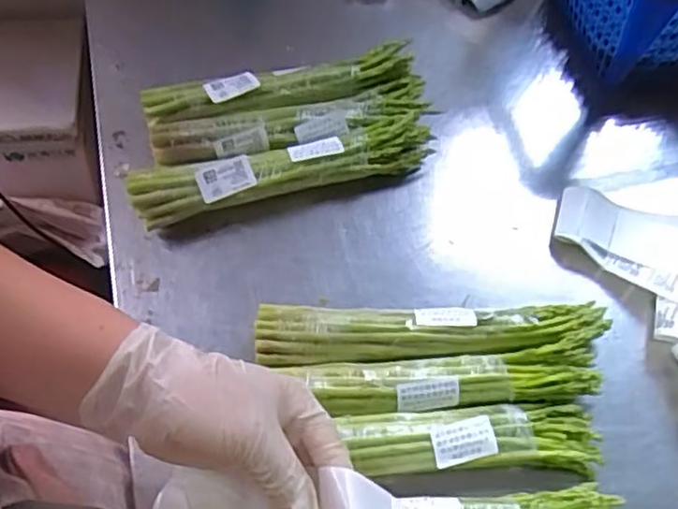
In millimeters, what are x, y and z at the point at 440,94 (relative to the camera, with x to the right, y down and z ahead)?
(106, -167, 712)

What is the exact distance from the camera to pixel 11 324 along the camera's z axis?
34.6 centimetres

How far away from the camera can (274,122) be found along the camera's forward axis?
640mm

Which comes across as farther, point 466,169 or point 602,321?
point 466,169

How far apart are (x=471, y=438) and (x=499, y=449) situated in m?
0.02

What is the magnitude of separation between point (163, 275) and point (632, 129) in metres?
0.50

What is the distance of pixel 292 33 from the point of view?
2.705 feet

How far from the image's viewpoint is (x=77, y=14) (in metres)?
1.01

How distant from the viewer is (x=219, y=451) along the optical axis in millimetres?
339

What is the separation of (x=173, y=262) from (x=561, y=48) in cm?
46.7

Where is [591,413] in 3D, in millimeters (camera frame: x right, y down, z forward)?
(205, 129, 558)

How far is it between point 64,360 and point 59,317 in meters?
0.02

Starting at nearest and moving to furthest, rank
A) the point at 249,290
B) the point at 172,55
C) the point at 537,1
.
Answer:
the point at 249,290 → the point at 537,1 → the point at 172,55

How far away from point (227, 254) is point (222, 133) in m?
0.11

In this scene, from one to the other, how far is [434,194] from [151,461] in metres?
0.35

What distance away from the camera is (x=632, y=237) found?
62.6cm

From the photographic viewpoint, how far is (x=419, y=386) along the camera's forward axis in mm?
534

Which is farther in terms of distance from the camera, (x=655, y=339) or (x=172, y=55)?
(x=172, y=55)

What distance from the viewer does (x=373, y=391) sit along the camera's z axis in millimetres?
531

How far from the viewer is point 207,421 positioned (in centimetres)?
33.4

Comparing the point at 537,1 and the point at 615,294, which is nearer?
the point at 615,294

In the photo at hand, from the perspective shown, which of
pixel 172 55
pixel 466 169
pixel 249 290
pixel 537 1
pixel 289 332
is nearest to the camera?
pixel 289 332

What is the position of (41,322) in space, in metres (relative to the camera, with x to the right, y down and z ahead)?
(-0.151, 0.035, 0.349)
